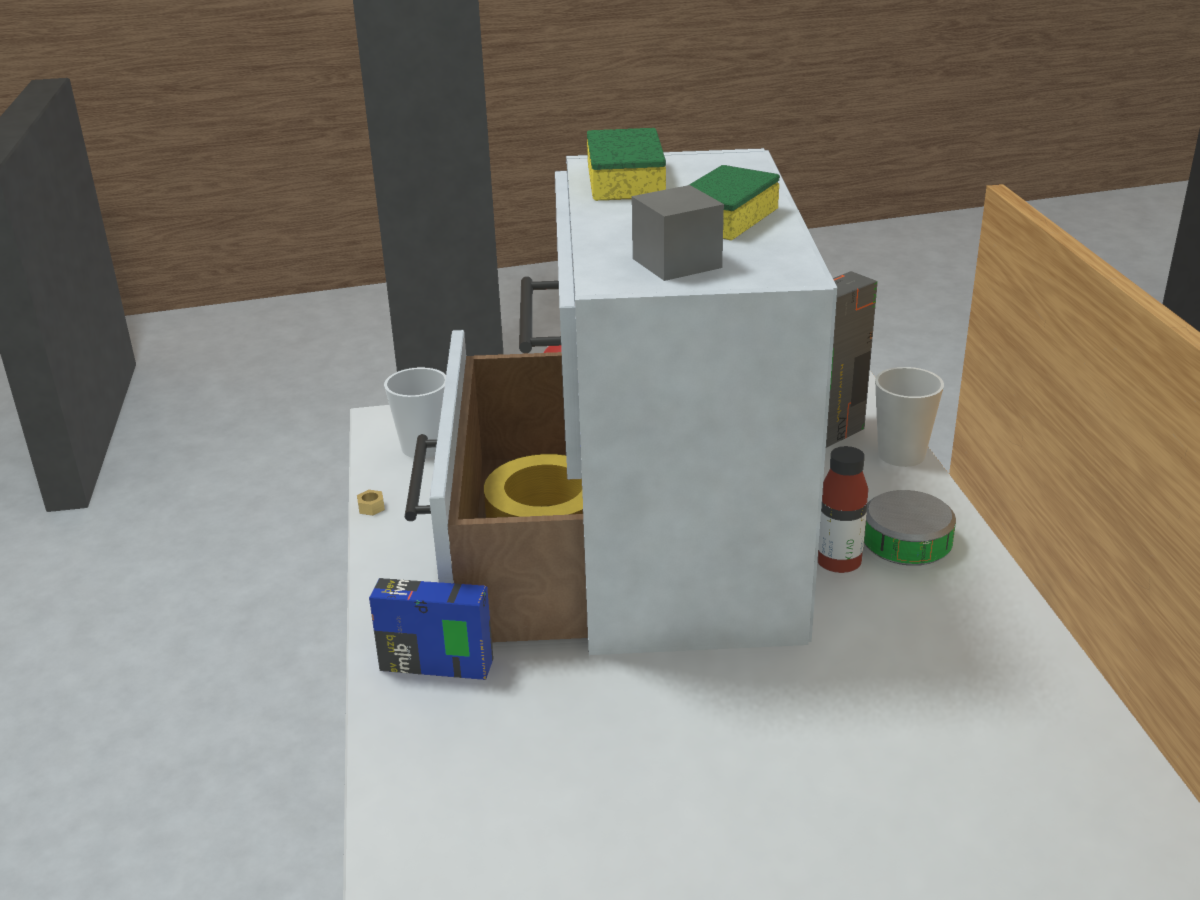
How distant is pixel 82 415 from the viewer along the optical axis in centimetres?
296.6

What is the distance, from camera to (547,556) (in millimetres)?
1064

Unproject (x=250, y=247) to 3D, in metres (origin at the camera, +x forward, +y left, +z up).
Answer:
(3.860, 1.048, 0.607)

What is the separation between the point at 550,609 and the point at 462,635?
0.08 m

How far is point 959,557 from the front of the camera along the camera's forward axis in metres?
1.21

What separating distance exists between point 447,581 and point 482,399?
305 millimetres

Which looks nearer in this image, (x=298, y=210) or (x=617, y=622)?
(x=617, y=622)

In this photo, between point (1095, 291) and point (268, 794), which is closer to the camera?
point (1095, 291)

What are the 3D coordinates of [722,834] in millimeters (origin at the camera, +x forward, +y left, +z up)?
(924, -88, -276)

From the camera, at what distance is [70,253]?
3.01 m

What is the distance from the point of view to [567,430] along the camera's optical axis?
3.286 feet

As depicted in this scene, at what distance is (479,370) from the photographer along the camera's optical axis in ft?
4.30

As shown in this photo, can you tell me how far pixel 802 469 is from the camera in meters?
1.01

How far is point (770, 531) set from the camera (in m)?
1.04

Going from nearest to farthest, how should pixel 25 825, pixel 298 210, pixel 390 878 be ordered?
pixel 390 878
pixel 25 825
pixel 298 210

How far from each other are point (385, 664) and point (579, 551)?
0.19 m

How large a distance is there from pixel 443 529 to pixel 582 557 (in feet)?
0.38
